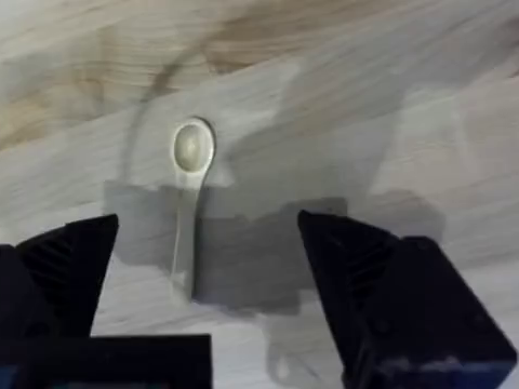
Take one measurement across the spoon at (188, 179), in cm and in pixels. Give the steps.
True span: about 10.0 cm
Opposite edges: (171, 285), (198, 118)
Span in the image = sqrt((198 - 171)^2 + (285 - 118)^2) = 169 px
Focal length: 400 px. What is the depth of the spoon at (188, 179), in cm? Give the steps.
Depth = focal length * true span / span in the image = 400 * 10.0 / 169 = 23.7 cm
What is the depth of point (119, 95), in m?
0.225
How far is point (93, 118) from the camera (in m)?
0.230
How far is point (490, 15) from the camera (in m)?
0.187
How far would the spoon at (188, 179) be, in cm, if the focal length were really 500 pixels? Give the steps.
Depth = focal length * true span / span in the image = 500 * 10.0 / 169 = 29.6 cm
